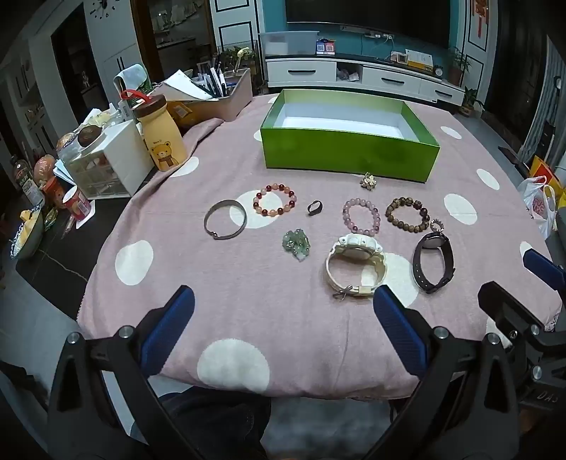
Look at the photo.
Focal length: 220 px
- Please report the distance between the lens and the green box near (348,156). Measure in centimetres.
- 30.0 cm.
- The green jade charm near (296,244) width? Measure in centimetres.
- 3.6 cm.
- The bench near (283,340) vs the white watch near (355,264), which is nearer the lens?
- The bench.
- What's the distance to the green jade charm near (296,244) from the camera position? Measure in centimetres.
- 24.1 cm.
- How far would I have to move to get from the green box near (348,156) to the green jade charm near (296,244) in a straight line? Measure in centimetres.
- 15.9 cm.
